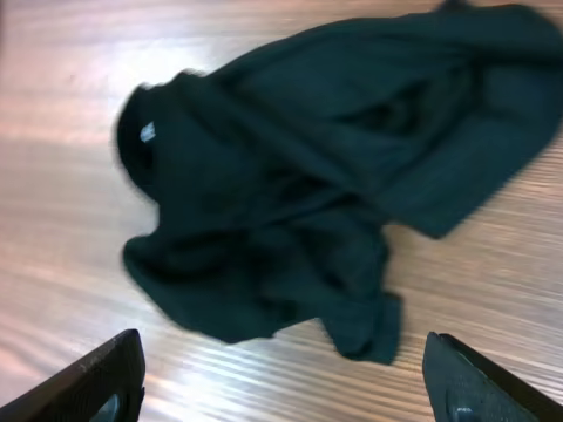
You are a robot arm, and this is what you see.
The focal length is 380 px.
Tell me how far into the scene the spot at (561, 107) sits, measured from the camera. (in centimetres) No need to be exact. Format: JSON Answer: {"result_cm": 26}
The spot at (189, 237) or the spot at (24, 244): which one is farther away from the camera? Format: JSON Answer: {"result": "spot at (24, 244)"}
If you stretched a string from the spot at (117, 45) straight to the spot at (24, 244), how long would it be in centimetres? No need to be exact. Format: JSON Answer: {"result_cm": 24}
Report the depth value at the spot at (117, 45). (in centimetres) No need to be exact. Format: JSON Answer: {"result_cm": 37}
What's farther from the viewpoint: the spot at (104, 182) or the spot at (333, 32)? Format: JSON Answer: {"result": "spot at (104, 182)"}
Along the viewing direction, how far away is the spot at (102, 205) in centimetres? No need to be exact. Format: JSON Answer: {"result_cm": 39}
